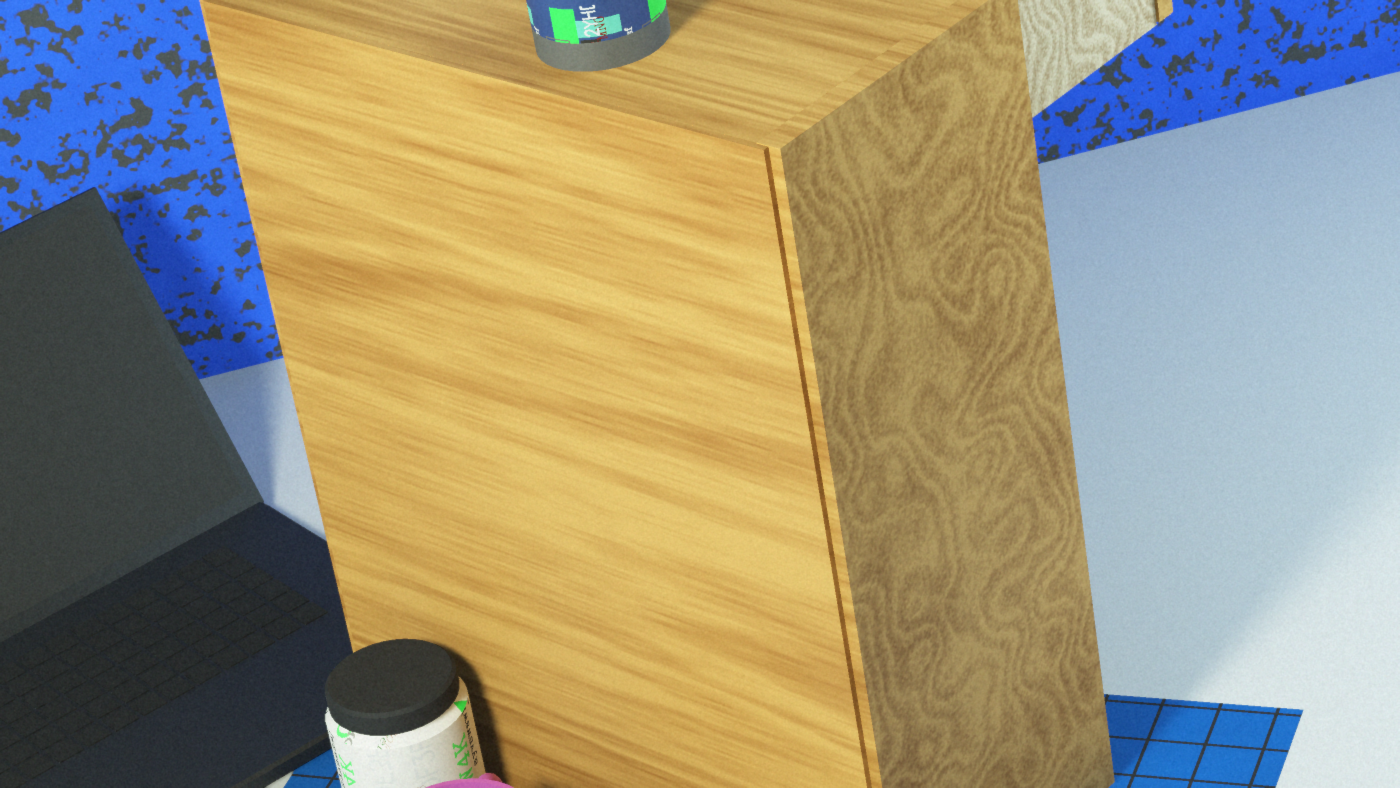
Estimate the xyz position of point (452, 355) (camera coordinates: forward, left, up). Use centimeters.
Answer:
(213.1, 12.5, 1.9)

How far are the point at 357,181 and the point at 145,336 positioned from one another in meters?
0.504

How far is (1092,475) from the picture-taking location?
2503 millimetres

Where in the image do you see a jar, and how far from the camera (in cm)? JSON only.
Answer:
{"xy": [401, 717], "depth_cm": 220.7}

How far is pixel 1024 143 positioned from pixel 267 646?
64.1 cm

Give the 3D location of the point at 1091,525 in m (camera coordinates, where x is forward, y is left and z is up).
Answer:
(2.458, -0.227, -0.076)

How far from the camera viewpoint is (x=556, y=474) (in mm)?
2123

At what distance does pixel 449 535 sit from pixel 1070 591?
12.78 inches

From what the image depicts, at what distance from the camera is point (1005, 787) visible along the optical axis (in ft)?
7.108

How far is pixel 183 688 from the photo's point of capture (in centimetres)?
243.2

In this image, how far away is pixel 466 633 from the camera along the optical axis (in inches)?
88.49

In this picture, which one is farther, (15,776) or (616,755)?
(15,776)

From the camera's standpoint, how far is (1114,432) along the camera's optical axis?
8.329 ft

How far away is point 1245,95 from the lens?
284.8 cm

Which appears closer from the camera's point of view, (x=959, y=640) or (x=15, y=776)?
(x=959, y=640)

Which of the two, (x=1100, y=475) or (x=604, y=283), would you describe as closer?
(x=604, y=283)

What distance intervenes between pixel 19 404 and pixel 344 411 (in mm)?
387

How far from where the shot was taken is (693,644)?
83.41 inches
